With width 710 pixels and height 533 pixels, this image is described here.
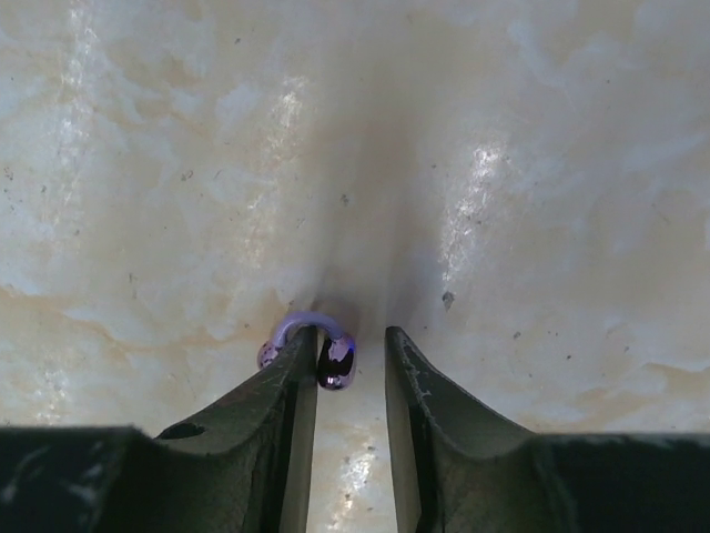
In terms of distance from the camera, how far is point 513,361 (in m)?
0.15

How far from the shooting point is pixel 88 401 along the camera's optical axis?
0.17 m

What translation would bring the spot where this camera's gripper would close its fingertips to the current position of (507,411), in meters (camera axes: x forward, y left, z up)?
(0.013, -0.053, -0.028)

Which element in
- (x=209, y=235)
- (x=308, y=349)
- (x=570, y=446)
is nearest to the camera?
(x=570, y=446)

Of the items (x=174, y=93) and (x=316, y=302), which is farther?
(x=316, y=302)

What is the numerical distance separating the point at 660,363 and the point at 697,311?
0.067ft

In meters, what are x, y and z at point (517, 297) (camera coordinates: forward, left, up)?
(0.146, -0.050, -0.009)

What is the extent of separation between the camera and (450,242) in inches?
5.54

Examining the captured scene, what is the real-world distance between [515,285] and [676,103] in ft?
0.21

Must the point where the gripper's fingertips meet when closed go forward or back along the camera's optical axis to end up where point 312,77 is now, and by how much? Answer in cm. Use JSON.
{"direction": "back", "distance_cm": 2.3}

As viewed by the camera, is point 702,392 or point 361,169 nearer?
point 361,169

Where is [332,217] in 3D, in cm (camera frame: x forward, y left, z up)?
(14.0, 0.6, 1.4)

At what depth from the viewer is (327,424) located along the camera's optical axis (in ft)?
0.55

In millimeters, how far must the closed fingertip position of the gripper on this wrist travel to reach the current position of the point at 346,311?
8

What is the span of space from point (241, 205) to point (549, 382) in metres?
0.11

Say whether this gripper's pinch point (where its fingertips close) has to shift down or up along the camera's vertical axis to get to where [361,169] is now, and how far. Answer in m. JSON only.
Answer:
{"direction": "up", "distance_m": 0.048}

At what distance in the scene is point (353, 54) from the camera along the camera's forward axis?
123 mm

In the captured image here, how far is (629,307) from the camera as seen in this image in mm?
146

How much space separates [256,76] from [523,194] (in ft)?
0.26

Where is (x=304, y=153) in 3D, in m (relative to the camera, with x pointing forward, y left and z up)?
(0.133, 0.014, 0.031)

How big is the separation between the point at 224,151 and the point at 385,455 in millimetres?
117

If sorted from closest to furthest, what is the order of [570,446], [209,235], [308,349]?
[570,446], [308,349], [209,235]

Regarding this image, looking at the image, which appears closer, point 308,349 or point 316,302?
point 308,349

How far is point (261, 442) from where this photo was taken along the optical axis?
6.6 cm

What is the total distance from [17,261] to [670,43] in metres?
0.20

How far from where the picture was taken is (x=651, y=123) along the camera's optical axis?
0.412 ft

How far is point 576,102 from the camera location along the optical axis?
125 mm
